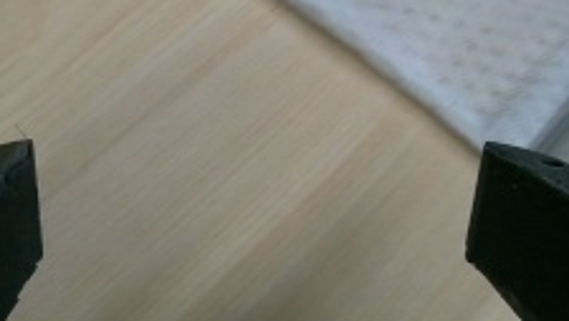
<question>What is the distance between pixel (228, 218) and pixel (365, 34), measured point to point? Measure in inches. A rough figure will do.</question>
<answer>It's about 3 inches.</answer>
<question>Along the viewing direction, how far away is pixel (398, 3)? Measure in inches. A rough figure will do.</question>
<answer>Around 7 inches.</answer>
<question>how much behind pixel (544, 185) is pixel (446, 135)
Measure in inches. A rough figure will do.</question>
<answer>About 3 inches.</answer>
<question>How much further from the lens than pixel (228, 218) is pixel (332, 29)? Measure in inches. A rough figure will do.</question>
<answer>1 inch, approximately.</answer>
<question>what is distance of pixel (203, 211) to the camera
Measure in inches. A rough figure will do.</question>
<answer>About 6 inches.</answer>
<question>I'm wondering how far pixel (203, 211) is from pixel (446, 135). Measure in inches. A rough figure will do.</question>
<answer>Straight line: 3 inches.</answer>
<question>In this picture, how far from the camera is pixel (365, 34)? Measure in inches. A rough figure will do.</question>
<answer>About 7 inches.</answer>
